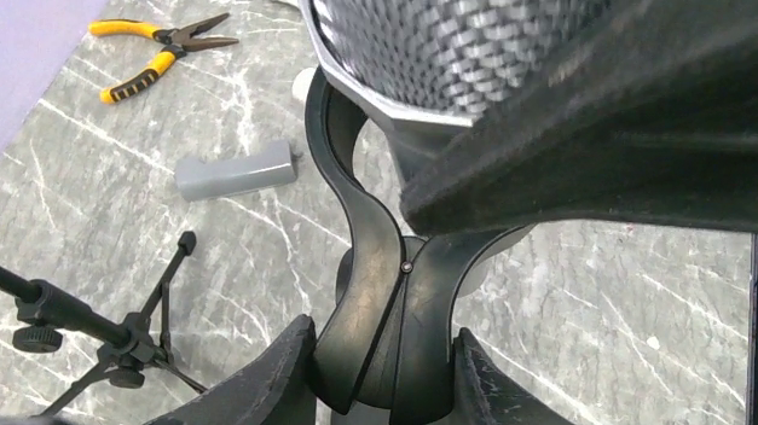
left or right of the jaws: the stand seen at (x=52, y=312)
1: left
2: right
1
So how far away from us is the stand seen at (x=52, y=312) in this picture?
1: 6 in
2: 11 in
2
